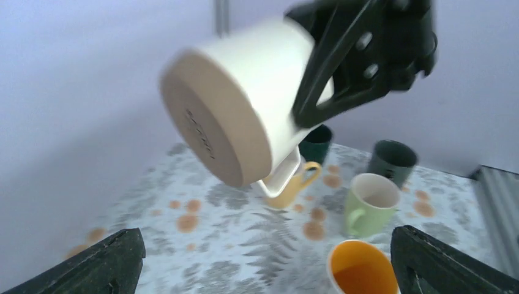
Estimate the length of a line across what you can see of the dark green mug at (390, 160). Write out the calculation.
Actual span ≈ 8.4 cm
Opposite edges: (373, 152), (411, 170)
Span in the image = √((411 − 373)² + (170 − 152)²) = 42 px
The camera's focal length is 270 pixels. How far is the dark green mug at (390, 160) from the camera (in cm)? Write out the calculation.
Depth = focal length × actual span ÷ span in the image = 270 × 8.4 ÷ 42 = 54.0 cm
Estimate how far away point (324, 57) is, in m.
0.150
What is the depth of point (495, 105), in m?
0.587
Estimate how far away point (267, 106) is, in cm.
13.5
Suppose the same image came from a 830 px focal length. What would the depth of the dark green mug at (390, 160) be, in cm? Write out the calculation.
Depth = focal length × actual span ÷ span in the image = 830 × 8.4 ÷ 42 = 166.0 cm
